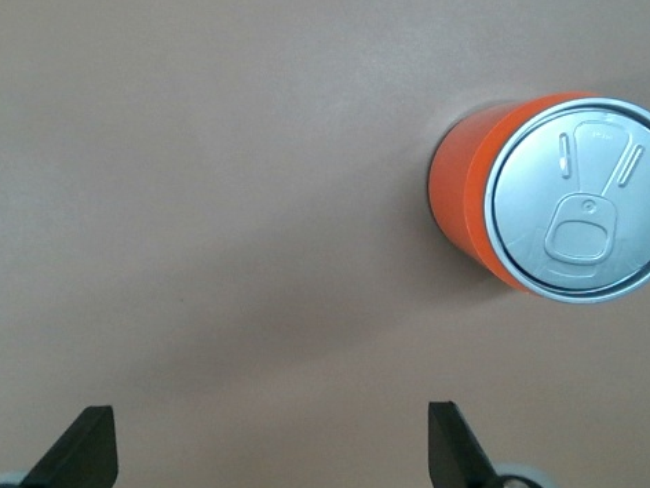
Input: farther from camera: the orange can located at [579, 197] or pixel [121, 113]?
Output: pixel [121, 113]
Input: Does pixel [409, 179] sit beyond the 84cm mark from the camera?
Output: no
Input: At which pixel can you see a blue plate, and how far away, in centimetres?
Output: can't see any blue plate
